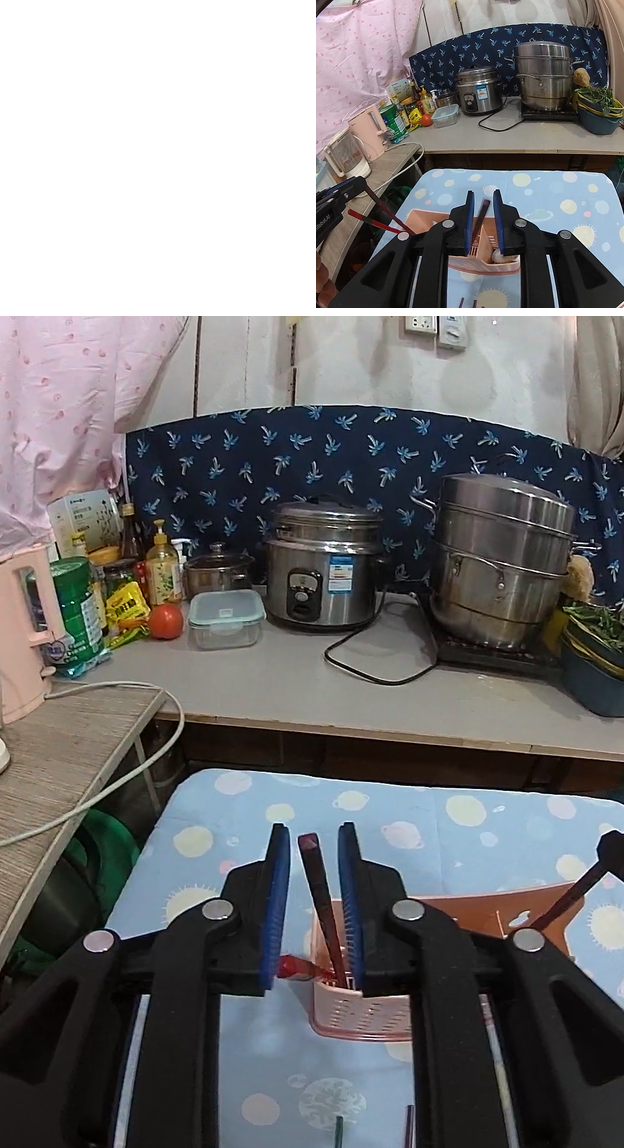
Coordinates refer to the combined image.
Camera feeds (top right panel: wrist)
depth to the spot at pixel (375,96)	76 cm
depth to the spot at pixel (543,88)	51 cm
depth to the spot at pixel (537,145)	48 cm
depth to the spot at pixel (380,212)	54 cm
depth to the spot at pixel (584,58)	54 cm
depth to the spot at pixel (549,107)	56 cm
